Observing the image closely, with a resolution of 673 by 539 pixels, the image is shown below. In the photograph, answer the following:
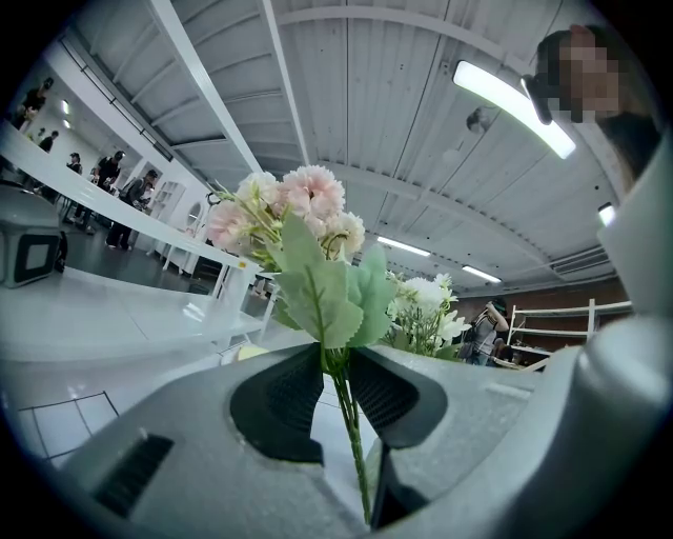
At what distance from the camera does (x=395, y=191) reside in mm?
2120

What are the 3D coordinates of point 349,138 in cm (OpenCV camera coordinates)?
(17.2, -164.4, 173.6)

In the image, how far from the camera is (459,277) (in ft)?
12.701

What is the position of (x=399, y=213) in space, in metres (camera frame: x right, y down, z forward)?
(1.225, -1.012, 2.902)

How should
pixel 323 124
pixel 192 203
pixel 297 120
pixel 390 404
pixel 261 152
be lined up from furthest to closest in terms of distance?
pixel 192 203, pixel 323 124, pixel 261 152, pixel 297 120, pixel 390 404

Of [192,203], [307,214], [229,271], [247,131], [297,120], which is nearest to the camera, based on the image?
[307,214]

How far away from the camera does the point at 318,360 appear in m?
0.090

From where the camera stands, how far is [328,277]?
85 millimetres

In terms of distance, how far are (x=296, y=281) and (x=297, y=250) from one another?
17mm

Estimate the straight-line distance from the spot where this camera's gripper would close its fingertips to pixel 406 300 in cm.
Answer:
13.5

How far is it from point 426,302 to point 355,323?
16.6 cm

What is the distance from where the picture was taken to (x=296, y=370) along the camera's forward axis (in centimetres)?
6.9

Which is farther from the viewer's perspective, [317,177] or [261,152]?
[261,152]

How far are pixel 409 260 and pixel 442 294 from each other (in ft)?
13.819

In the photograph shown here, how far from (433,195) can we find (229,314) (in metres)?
2.894

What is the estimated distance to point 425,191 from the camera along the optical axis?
1.884 metres

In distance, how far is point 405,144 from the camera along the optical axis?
5.102 feet

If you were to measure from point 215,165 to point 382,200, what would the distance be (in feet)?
8.699

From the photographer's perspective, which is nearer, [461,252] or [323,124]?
[323,124]

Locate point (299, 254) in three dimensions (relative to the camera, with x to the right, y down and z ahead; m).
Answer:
(-0.020, -0.006, 0.085)

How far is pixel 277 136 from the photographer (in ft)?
2.824

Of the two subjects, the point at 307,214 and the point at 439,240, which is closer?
the point at 307,214

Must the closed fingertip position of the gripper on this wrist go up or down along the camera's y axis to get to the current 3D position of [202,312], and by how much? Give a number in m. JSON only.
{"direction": "down", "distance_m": 0.273}

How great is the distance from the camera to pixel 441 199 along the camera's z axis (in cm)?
203.9

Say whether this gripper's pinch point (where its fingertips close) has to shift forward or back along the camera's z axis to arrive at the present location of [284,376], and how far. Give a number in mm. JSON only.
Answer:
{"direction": "back", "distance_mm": 49}

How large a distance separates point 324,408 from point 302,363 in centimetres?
36.0

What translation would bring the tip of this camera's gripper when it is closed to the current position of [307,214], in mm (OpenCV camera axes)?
(-31, -93, 11)
